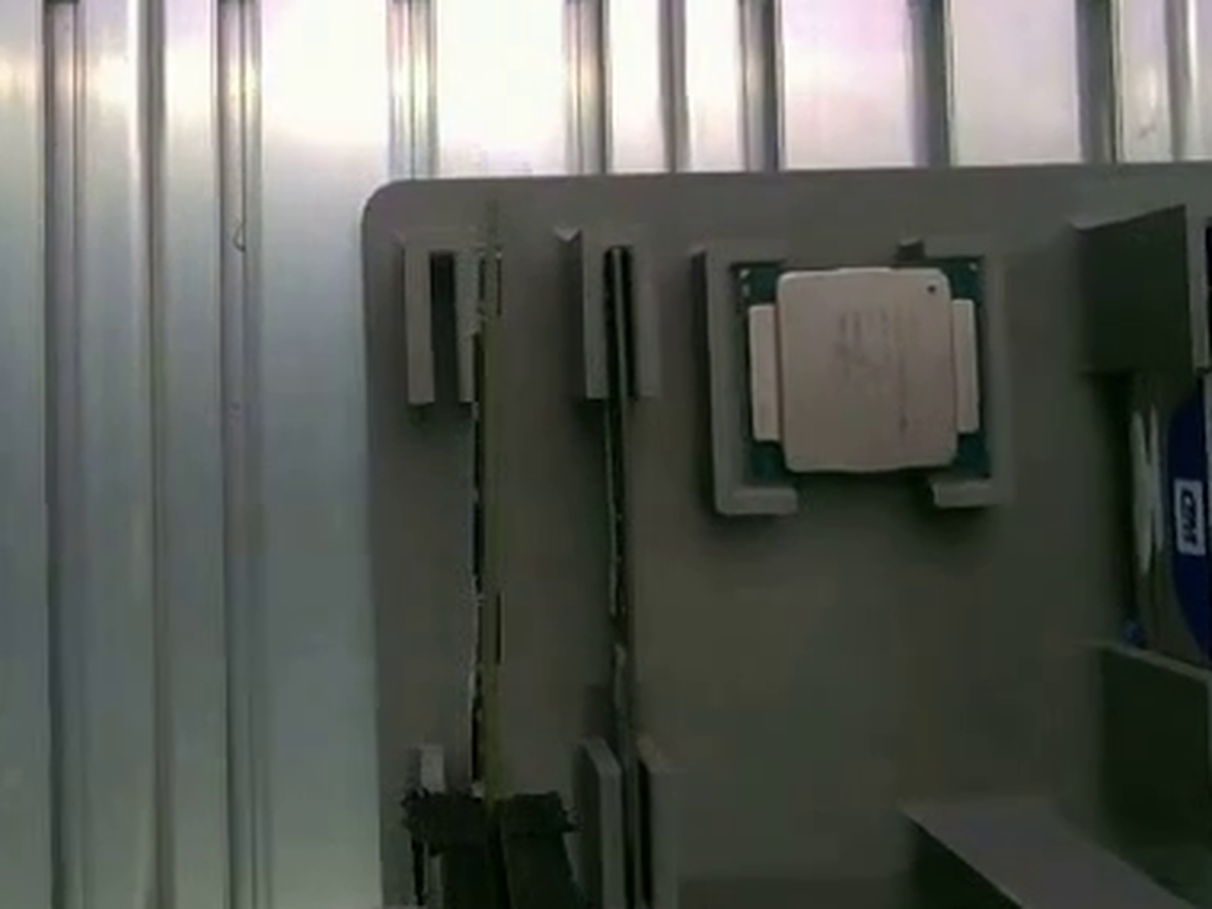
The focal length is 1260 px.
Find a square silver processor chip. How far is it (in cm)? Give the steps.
Position in the image: (859, 381)
Opposite edges: (751, 369), (974, 369)
Span in pixels = 974 - 751 = 223 px
True span ≈ 4.8 cm
Depth = focal length * true span / span in pixels = 1260 * 4.8 / 223 = 27.1 cm
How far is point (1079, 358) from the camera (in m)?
0.278
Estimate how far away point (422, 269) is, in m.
0.258
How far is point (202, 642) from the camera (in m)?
0.281
